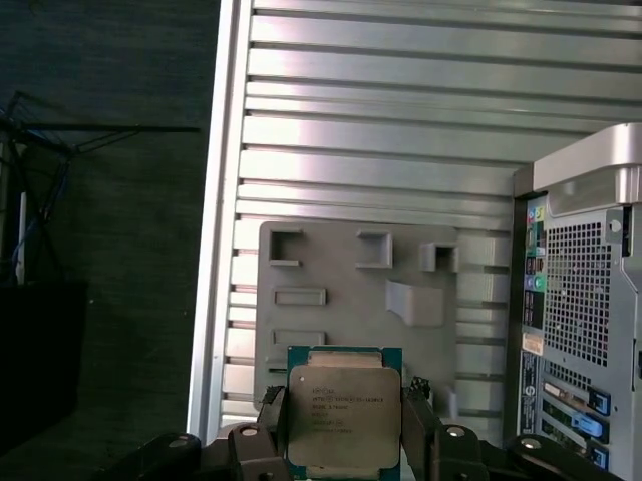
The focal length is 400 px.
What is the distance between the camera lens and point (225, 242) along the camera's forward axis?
44.3 centimetres

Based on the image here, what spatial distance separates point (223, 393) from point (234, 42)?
0.399 meters

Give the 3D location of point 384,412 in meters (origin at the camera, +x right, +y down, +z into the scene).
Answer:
(0.025, 0.063, 0.150)

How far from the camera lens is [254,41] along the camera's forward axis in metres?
0.456

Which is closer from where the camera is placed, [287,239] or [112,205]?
[287,239]

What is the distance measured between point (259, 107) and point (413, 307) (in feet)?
0.955

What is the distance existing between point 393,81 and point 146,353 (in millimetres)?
1159

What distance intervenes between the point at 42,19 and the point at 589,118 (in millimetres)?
1645

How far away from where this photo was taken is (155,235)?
1279mm

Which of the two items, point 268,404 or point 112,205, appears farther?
point 112,205

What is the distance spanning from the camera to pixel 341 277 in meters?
0.433

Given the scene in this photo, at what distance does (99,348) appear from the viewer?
4.152 feet

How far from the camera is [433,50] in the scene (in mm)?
449

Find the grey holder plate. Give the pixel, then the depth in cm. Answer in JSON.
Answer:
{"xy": [360, 300], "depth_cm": 43.2}

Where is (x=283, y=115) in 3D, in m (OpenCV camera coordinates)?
(-0.041, -0.148, 0.451)

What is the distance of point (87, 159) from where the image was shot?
4.266 feet

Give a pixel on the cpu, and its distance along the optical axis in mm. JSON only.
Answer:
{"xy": [343, 415], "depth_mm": 150}

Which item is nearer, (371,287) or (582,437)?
(582,437)

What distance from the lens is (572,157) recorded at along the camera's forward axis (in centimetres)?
32.4
